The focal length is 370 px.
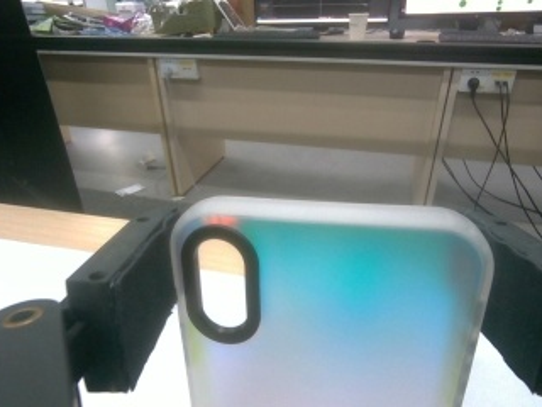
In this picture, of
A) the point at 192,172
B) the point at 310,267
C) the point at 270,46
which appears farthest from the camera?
the point at 192,172

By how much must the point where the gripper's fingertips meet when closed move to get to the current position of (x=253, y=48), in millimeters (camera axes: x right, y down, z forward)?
(-62, -451, 939)

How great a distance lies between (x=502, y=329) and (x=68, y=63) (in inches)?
78.04

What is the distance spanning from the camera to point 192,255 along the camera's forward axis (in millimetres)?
73

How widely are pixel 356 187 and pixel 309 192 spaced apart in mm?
273

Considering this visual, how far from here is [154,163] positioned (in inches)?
89.01

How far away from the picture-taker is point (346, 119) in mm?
1532

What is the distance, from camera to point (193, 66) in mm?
1542

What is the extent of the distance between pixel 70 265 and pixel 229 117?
1.325 metres

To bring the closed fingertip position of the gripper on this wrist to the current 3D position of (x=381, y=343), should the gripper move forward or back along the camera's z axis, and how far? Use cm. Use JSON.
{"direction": "back", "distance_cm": 3.5}

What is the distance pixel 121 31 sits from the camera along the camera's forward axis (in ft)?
5.544

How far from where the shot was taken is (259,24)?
1.732m

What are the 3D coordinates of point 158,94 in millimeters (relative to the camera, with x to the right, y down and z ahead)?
(-498, -484, 1641)

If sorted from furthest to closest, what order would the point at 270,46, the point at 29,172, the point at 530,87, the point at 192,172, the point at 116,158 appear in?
the point at 116,158, the point at 192,172, the point at 29,172, the point at 530,87, the point at 270,46

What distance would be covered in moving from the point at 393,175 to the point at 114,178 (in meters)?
1.598

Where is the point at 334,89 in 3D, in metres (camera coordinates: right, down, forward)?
(0.257, -0.461, 1.475)

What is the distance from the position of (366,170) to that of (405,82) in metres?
0.832

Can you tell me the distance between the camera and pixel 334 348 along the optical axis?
0.254ft

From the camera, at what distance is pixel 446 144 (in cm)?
145.6

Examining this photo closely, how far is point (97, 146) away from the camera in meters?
2.525

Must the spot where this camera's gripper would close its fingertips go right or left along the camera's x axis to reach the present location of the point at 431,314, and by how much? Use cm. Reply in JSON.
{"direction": "right", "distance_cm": 2.1}

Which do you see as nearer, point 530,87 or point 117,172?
point 530,87

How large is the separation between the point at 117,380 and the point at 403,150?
1.609m

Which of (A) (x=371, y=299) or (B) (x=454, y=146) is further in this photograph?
(B) (x=454, y=146)

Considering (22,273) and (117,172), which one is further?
(117,172)

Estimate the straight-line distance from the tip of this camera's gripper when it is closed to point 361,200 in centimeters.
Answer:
179.4

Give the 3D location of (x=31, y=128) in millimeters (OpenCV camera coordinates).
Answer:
(-848, -267, 1318)
